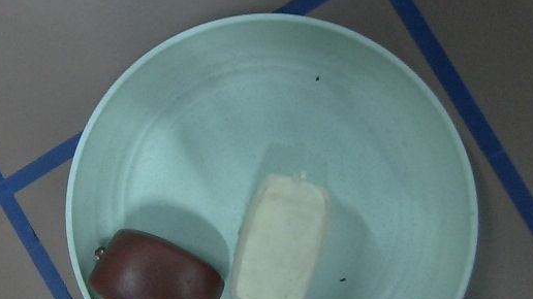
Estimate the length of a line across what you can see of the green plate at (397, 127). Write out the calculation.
True size ≈ 19.8 cm
Opposite edges: (66, 204), (477, 204)
Apparent size = 477 - 66 = 411 px
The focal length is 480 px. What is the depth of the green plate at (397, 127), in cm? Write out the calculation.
Depth = focal length * true size / apparent size = 480 * 19.8 / 411 = 23.1 cm
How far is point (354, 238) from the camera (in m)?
0.249
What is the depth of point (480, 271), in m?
0.246
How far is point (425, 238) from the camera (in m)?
0.241
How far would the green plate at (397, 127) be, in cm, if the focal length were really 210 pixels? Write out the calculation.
Depth = focal length * true size / apparent size = 210 * 19.8 / 411 = 10.1 cm
